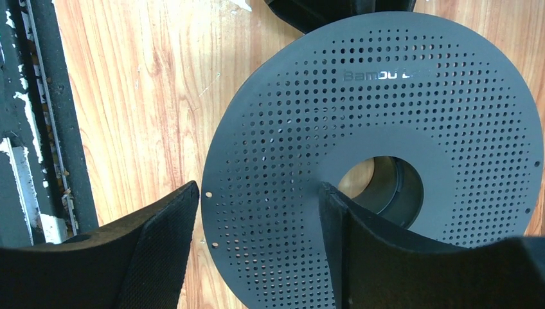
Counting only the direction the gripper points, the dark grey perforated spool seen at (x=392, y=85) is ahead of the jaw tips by 3.6 cm.
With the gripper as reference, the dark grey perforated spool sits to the right.
